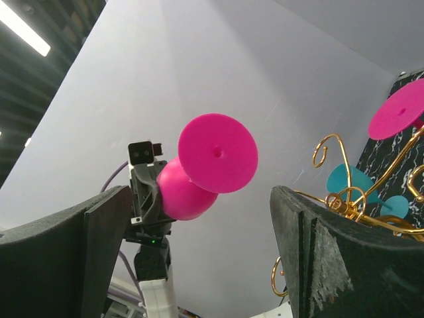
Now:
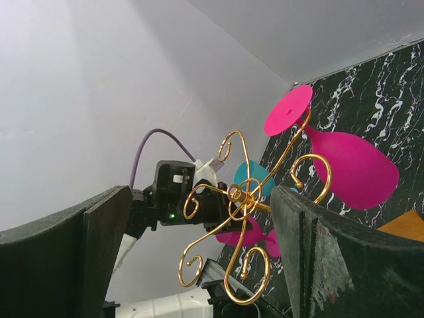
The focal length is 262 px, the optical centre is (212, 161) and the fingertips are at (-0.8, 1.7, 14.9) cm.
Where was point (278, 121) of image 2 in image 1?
[387, 123]
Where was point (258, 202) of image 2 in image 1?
[362, 214]
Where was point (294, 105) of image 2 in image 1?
[409, 103]
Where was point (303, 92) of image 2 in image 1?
[421, 89]
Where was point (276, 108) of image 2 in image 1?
[383, 108]
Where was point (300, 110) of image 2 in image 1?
[418, 109]
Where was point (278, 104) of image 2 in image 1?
[386, 103]
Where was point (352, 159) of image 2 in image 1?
out of view
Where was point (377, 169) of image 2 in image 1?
out of view
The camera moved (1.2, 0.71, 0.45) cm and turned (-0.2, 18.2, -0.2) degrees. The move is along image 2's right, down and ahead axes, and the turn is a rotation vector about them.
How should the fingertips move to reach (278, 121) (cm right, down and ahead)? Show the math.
In image 1: (387, 123)
Lens distortion: small
With the camera's turn undone = (387, 123) rotated by (0.2, -18.2, 0.2) degrees = (285, 128)
Shift in x = 285 - 278 = 7 px, too small to triangulate
Depth by eye ≈ 31.5 cm
Right of the camera = (x - centre x) * depth / focal length = (278 - 212) * 31.5 / 262 = 7.9 cm
Down from the camera = (y - centre y) * depth / focal length = (121 - 161) * 31.5 / 262 = -4.8 cm
From the fingertips = (right, down, depth) - fingertips = (7.9, -4.8, 31.5) - (-0.8, 1.7, 14.9) = (8.7, -6.5, 16.6) cm
Between the fingers? no
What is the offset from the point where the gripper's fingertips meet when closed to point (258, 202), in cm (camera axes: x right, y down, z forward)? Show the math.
In image 1: (362, 214)
Lens distortion: small
With the camera's turn undone = (362, 214) rotated by (0.2, -18.2, 0.2) degrees = (266, 207)
Shift in x = 266 - 258 = 8 px, too small to triangulate
Depth by eye ≈ 31.3 cm
Right of the camera = (x - centre x) * depth / focal length = (258 - 212) * 31.3 / 262 = 5.5 cm
Down from the camera = (y - centre y) * depth / focal length = (202 - 161) * 31.3 / 262 = 4.9 cm
From the fingertips = (right, down, depth) - fingertips = (5.5, 4.9, 31.3) - (-0.8, 1.7, 14.9) = (6.3, 3.2, 16.4) cm
Between the fingers? no
